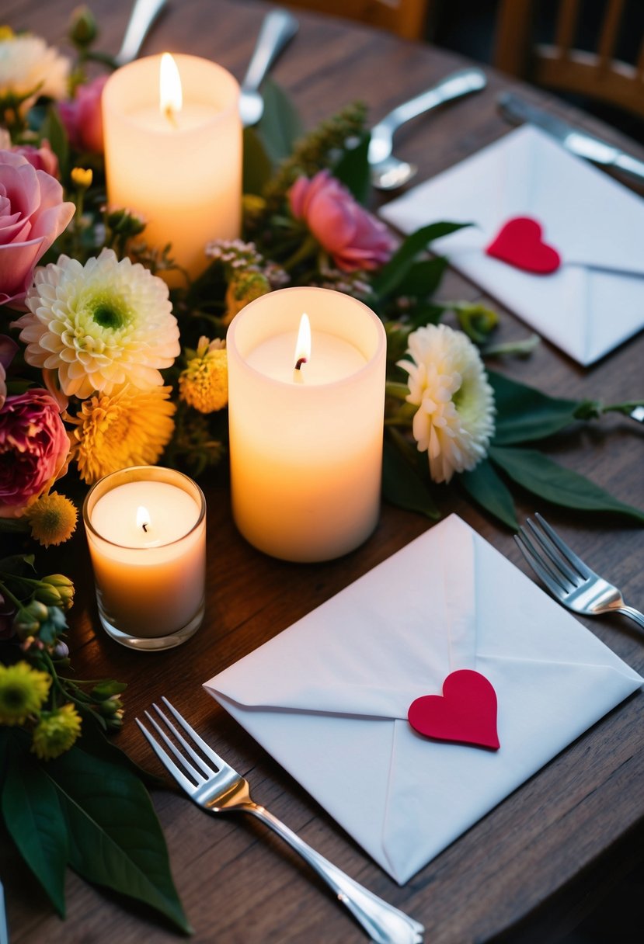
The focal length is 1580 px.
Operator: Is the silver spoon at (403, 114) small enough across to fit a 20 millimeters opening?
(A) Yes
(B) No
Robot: B
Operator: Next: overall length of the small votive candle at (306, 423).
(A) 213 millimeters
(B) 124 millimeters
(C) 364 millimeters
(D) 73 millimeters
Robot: B
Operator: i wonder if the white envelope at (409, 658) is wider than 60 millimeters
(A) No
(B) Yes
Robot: B
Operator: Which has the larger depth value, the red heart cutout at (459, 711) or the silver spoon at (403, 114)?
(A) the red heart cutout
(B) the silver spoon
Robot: B
